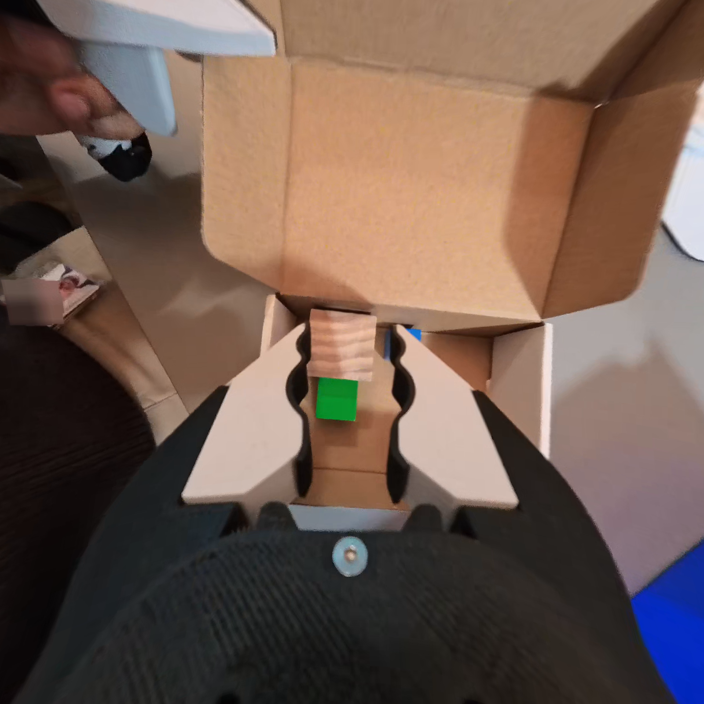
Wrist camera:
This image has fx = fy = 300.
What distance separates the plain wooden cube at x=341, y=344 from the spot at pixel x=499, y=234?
98 millimetres
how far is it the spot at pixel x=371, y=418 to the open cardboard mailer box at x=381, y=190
140 millimetres
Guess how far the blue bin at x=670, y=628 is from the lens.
179 millimetres
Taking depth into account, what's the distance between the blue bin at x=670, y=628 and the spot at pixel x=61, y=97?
433 millimetres
